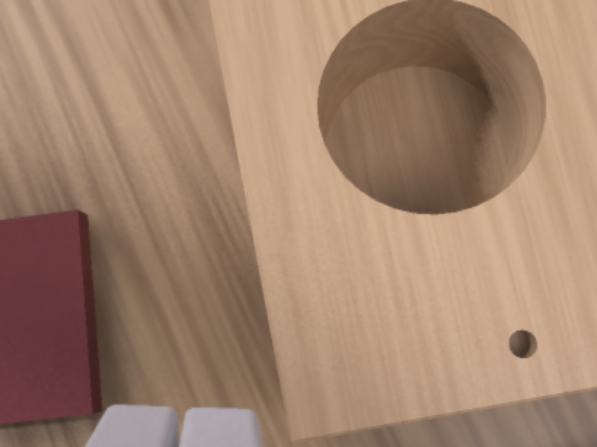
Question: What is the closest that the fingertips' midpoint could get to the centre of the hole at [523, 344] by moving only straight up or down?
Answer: around 5 cm

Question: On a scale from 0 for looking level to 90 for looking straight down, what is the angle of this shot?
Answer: around 81°

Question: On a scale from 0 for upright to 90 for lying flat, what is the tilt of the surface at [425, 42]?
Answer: around 0°

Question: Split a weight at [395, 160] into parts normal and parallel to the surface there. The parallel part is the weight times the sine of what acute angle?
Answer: around 0°

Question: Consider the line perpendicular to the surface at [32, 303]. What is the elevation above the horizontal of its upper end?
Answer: around 90°

